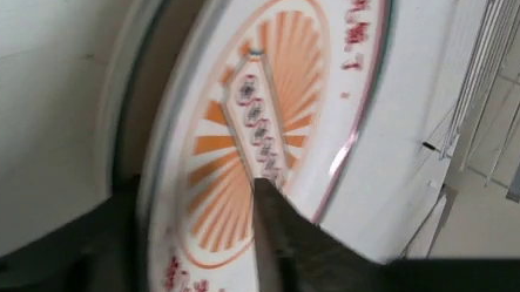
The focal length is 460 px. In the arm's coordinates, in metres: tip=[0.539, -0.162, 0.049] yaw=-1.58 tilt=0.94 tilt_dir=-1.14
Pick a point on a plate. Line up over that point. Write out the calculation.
Plate: pixel (269, 93)
Going straight down, the gripper lands at: (201, 185)
Gap right in the image ≈ 0.041 m
Gap up in the image ≈ 0.017 m
Image right, in the arm's axes = (cos(yaw), sin(yaw)) = (cos(-1.58), sin(-1.58)) = (-0.009, -1.000)
Image up, in the arm's axes = (-sin(yaw), cos(yaw)) = (1.000, -0.009)
Move = gap right * image right + gap up * image up = 0.041 * (-0.009, -1.000) + 0.017 * (1.000, -0.009) = (0.017, -0.041) m
Target = tip + move = (0.539, -0.162) + (0.017, -0.041) = (0.556, -0.203) m
Distance to move = sqrt(0.017^2 + (-0.041)^2) = 0.044 m
Already lined up (within 0.02 m)? 0.044 >= 0.02, so no
